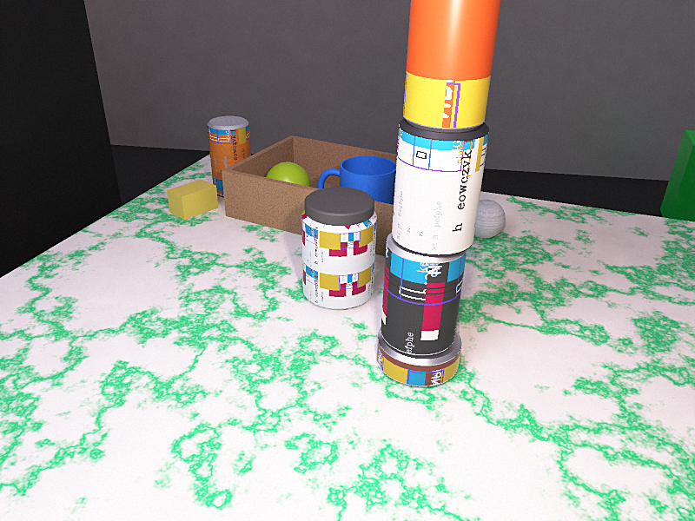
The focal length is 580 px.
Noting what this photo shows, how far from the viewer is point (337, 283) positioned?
661 mm

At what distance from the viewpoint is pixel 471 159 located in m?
0.461

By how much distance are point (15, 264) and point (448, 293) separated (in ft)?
2.905

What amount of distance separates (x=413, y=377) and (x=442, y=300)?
0.289 feet

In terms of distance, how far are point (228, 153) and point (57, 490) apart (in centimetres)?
58.3

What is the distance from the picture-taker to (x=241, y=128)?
914 mm

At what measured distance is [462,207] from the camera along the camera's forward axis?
1.576 feet

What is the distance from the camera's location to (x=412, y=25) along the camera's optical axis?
432mm

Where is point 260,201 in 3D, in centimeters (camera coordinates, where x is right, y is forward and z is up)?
(-12.9, 86.1, 8.8)

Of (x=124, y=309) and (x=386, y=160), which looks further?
(x=386, y=160)

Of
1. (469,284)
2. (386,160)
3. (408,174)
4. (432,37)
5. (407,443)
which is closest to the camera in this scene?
(432,37)

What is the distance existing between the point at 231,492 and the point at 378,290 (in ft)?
1.084

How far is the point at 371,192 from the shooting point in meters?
0.807

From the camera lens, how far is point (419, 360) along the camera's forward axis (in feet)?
1.822

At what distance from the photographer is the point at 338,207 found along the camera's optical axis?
63.7 centimetres

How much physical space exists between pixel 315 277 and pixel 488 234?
29.8 cm

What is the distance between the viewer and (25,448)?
49.5cm

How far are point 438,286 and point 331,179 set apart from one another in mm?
537

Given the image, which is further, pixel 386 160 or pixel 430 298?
pixel 386 160

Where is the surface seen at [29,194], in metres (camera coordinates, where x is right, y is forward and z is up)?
(-0.585, 1.067, 0.122)

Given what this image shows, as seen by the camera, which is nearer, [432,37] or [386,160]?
[432,37]

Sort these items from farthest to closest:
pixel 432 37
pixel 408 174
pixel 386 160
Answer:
pixel 386 160
pixel 408 174
pixel 432 37

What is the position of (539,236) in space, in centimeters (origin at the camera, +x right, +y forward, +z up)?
(28.7, 86.6, 3.6)
